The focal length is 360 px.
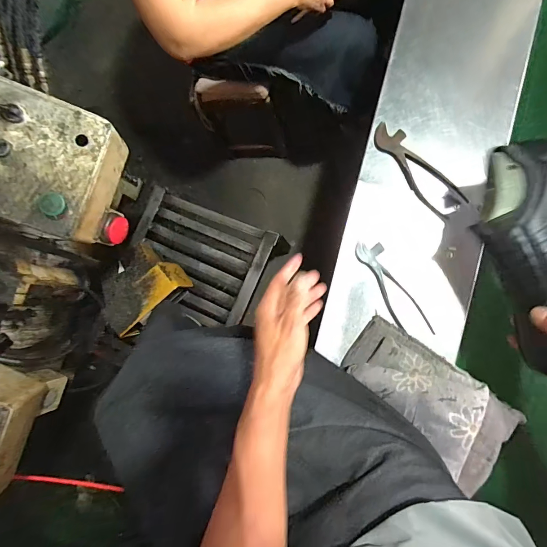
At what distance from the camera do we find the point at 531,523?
1.809 feet

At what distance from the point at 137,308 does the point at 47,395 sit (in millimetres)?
305

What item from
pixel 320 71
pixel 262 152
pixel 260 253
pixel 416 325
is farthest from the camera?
pixel 262 152

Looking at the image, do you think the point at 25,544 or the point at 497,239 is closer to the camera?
the point at 497,239

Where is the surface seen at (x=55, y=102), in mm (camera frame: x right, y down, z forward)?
(-401, -314, 651)

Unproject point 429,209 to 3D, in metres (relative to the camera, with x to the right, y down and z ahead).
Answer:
(0.261, -0.106, 0.598)

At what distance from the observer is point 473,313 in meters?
0.57

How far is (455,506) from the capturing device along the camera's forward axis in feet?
1.21

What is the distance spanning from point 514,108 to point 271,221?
3.016 ft

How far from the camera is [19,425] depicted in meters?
0.68

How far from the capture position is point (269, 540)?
0.35 m

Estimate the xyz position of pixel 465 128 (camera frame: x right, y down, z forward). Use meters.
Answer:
(0.327, -0.246, 0.604)

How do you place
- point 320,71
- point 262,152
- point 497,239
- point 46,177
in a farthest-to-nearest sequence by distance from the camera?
point 262,152 → point 320,71 → point 46,177 → point 497,239

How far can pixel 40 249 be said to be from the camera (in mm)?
1063

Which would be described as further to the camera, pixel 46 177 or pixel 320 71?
pixel 320 71

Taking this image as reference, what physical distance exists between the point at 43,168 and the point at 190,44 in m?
0.36

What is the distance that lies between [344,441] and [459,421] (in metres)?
0.19

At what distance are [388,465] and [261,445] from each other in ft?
0.51

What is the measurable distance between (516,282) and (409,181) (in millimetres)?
244

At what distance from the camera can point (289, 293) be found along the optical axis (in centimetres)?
42.4

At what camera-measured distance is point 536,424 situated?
22.94 inches

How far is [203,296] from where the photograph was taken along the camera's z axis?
1155 millimetres

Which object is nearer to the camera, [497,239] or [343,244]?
[497,239]
